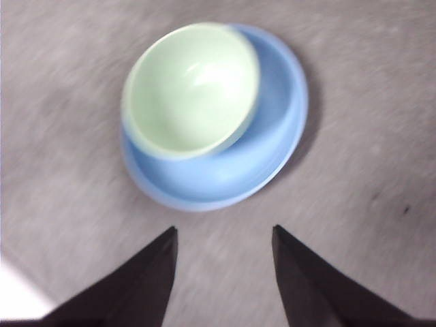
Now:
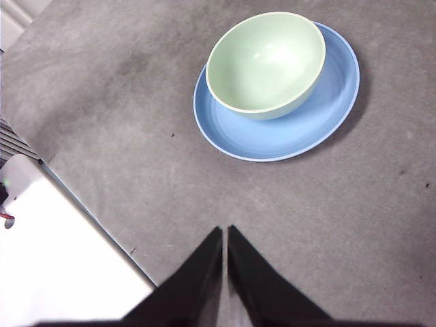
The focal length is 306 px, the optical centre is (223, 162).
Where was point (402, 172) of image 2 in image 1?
[375, 196]
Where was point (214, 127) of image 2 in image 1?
[155, 168]
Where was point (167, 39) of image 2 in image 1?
[88, 66]
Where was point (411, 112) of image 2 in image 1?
[373, 119]
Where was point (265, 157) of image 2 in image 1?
[216, 200]
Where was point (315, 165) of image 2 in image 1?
[275, 200]
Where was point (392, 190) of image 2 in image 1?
[365, 220]
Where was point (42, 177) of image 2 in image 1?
out of view
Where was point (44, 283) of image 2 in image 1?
out of view
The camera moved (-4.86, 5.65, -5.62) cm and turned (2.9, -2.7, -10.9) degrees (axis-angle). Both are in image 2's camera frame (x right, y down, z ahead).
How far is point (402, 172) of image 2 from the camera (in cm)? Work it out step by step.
In image 1: (375, 196)
Lens distortion: small
With the camera's turn undone = (375, 196) rotated by (-2.9, 2.7, 10.9) degrees = (384, 243)
Disparity in y = 243 - 172 = 71 px
Pixels from centre = 243 - 162 = 81 px
Depth = (focal length * move down - pixels from centre * move ahead) / disparity = (306 * 5.65 - 81 * (-5.62)) / 71 = (1728.9 - (-455.22)) / 71 = 2184.12 / 71 = 30.8 cm
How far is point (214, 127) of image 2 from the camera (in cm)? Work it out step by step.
In image 1: (155, 168)
Lens distortion: small
With the camera's turn undone = (155, 168) rotated by (-2.9, 2.7, 10.9) degrees = (168, 172)
Disparity in x = 168 - 214 = -46 px
Pixels from centre = 168 - 223 = -55 px
Depth = (focal length * move right - pixels from centre * move ahead) / disparity = (306 * (-4.86) - (-55) * (-5.62)) / (-46) = (-1487.16 - 309.1) / (-46) = -1796.26 / (-46) = 39.0 cm
